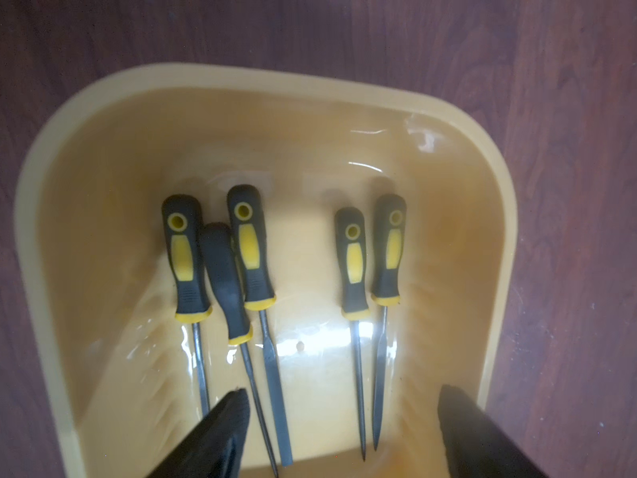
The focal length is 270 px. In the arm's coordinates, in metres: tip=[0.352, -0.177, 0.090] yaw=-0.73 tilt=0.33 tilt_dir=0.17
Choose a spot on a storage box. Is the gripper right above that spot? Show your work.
Storage box: pixel (503, 232)
Spot straight below the gripper: (321, 302)
Gap right in the picture ≈ 0.067 m
Gap up in the picture ≈ 0.051 m
Picture right, in the arm's axes = (cos(yaw), sin(yaw)) = (cos(-0.73), sin(-0.73)) = (0.745, -0.667)
Picture up, in the arm's axes = (-sin(yaw), cos(yaw)) = (0.667, 0.745)
Move = gap right · picture right + gap up · picture up = 0.067 · (0.745, -0.667) + 0.051 · (0.667, 0.745) = (0.084, -0.007) m
Goal = tip + move = (0.352, -0.177) + (0.084, -0.007) = (0.436, -0.184) m
Distance to move = √(0.084² + (-0.007)²) = 0.084 m
Lined up (within 0.02 m)? 0.084 ≥ 0.02, so no
